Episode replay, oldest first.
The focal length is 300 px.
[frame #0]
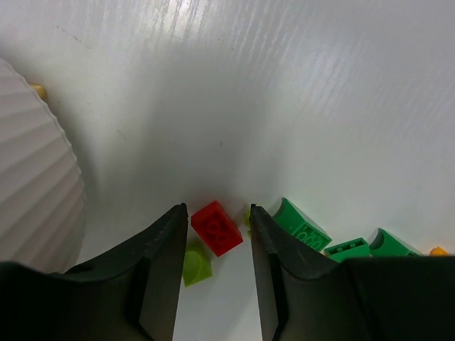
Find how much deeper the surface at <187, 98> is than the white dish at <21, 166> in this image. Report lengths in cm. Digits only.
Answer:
5.5
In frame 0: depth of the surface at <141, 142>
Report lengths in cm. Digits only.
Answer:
13.9
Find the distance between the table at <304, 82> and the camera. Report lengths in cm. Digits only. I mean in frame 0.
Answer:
13.9
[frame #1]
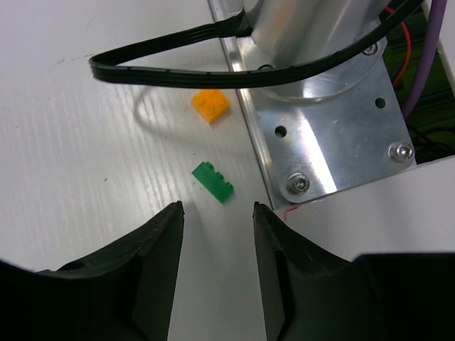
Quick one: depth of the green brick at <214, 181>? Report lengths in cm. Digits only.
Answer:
16.9
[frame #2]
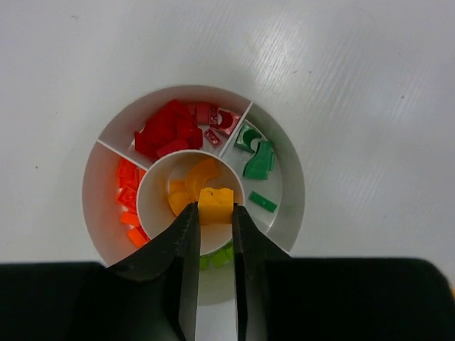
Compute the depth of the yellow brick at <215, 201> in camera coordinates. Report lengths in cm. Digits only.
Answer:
13.7
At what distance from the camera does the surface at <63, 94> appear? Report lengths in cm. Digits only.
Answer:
28.0
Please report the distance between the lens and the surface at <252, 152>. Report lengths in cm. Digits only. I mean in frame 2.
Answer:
25.3
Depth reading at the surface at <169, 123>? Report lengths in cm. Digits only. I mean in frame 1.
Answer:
17.4
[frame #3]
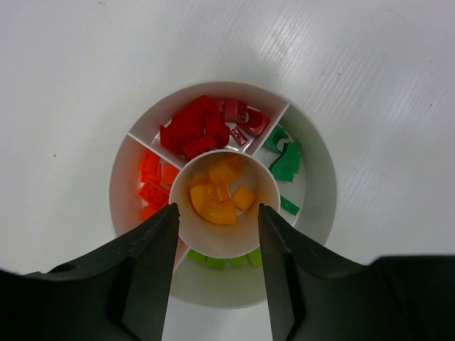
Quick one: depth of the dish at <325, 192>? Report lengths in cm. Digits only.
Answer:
20.8
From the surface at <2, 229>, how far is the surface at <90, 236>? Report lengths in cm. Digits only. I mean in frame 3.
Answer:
8.2
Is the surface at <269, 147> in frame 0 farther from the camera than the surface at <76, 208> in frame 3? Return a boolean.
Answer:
false
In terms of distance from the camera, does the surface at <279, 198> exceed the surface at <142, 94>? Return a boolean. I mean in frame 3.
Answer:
false
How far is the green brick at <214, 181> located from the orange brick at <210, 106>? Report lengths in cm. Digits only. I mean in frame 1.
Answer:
4.2
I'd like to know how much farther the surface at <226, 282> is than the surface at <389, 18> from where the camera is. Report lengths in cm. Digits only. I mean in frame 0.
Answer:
3.8
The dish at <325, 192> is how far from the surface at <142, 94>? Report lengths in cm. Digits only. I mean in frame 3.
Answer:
18.1
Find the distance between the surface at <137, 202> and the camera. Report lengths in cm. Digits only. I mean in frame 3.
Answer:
24.1
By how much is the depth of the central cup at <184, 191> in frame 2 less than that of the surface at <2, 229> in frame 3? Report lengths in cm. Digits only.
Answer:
7.3
